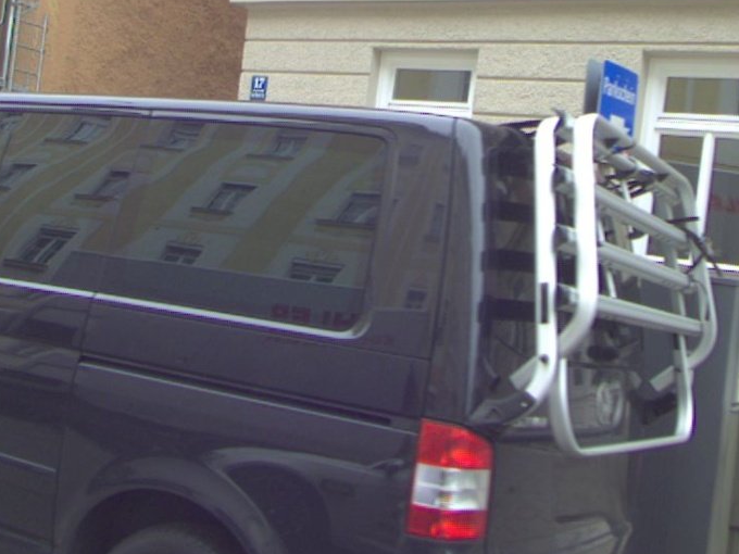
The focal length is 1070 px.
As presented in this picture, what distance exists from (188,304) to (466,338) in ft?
2.80

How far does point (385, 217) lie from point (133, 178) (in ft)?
3.12

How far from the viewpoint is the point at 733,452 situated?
4.48 m

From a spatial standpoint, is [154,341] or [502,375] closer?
[502,375]

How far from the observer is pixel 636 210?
3327 mm

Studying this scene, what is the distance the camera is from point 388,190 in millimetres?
2864

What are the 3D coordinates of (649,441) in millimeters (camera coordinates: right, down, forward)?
(1065, 605, 4235)

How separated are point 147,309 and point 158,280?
3.6 inches

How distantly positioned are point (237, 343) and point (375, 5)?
8044 millimetres

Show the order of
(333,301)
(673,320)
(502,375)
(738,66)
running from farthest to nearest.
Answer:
(738,66), (673,320), (333,301), (502,375)

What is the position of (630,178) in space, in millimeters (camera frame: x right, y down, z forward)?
(851, -312, 3582)

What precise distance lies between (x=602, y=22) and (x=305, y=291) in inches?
284

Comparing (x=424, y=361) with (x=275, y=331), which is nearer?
(x=424, y=361)

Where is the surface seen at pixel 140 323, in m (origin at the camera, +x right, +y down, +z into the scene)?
(-0.68, 0.13, 3.11)

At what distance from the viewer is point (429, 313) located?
278 centimetres

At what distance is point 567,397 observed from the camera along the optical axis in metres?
2.71

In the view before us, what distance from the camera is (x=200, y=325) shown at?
9.61 feet

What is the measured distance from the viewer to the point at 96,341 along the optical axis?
322 centimetres

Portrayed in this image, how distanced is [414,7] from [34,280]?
24.6 feet

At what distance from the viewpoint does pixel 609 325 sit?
2768 millimetres

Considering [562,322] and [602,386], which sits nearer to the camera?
[562,322]

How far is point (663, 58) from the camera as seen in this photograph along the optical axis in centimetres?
931

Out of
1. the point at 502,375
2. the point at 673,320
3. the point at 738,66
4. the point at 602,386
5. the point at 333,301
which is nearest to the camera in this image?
the point at 502,375
